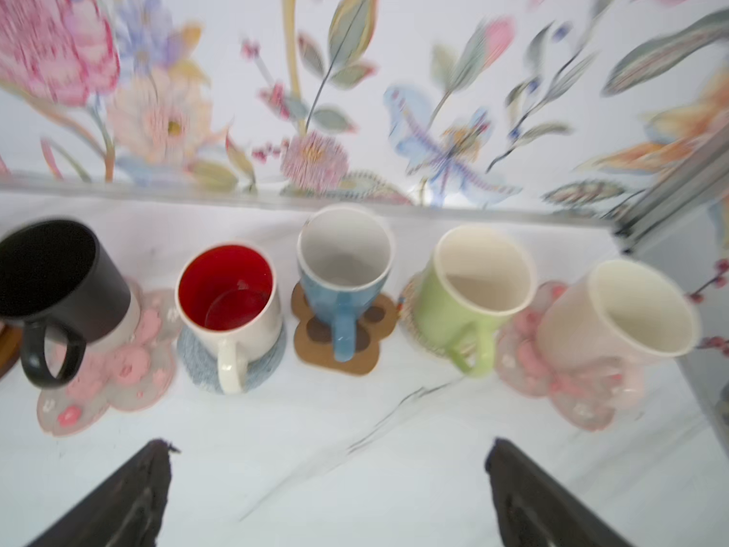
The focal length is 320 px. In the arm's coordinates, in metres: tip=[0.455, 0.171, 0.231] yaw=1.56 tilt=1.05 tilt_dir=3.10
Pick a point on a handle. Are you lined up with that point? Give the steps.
Handle: pixel (232, 362)
Where the gripper would land if lowered vertically: (310, 482)
Offset right in the image: about -0.063 m
Offset up in the image: about 0.075 m
Image right, in the arm's axes = (cos(yaw), sin(yaw)) = (cos(1.56), sin(1.56)) = (0.011, 1.000)
Image up, in the arm's axes = (-sin(yaw), cos(yaw)) = (-1.000, 0.011)
Move = offset right * image right + offset up * image up = -0.063 * (0.011, 1.000) + 0.075 * (-1.000, 0.011) = (-0.076, -0.062) m
New position = tip + move = (0.455, 0.171) + (-0.076, -0.062) = (0.379, 0.109) m
Length of the move = sqrt((-0.076)^2 + (-0.062)^2) = 0.098 m
Lined up (within 0.02 m)? 0.098 >= 0.02, so no
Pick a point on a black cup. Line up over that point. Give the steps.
Black cup: pixel (49, 285)
Where the gripper would land if lowered vertically: (310, 482)
Offset right in the image: about -0.245 m
Offset up in the image: about 0.147 m
Image right, in the arm's axes = (cos(yaw), sin(yaw)) = (cos(1.56), sin(1.56)) = (0.011, 1.000)
Image up, in the arm's axes = (-sin(yaw), cos(yaw)) = (-1.000, 0.011)
Move = offset right * image right + offset up * image up = -0.245 * (0.011, 1.000) + 0.147 * (-1.000, 0.011) = (-0.150, -0.243) m
New position = tip + move = (0.455, 0.171) + (-0.150, -0.243) = (0.305, -0.072) m
Length of the move = sqrt((-0.150)^2 + (-0.243)^2) = 0.286 m
Already lined up (within 0.02 m)? 0.286 >= 0.02, so no
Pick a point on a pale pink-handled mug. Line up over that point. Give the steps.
Pale pink-handled mug: pixel (595, 324)
Where the gripper would land if lowered vertically: (310, 482)
Offset right in the image: about 0.228 m
Offset up in the image: about 0.097 m
Image right, in the arm's axes = (cos(yaw), sin(yaw)) = (cos(1.56), sin(1.56)) = (0.011, 1.000)
Image up, in the arm's axes = (-sin(yaw), cos(yaw)) = (-1.000, 0.011)
Move = offset right * image right + offset up * image up = 0.228 * (0.011, 1.000) + 0.097 * (-1.000, 0.011) = (-0.094, 0.229) m
New position = tip + move = (0.455, 0.171) + (-0.094, 0.229) = (0.361, 0.400) m
Length of the move = sqrt((-0.094)^2 + 0.229^2) = 0.248 m
Already lined up (within 0.02 m)? 0.248 >= 0.02, so no
